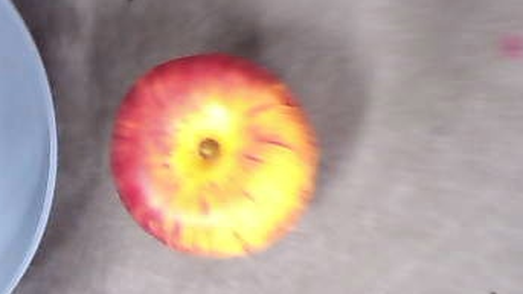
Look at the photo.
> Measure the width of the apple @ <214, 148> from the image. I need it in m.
0.073 m.
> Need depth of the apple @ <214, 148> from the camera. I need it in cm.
23.4 cm.
